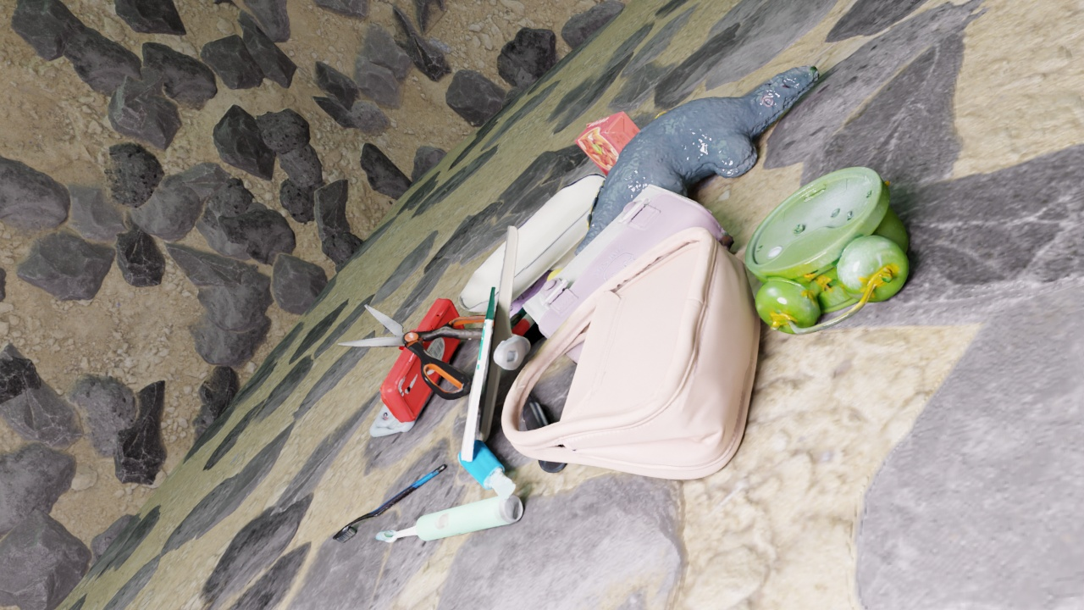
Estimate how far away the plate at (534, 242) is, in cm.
107.4
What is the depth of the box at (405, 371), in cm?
113.8
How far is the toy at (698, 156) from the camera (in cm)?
92.3
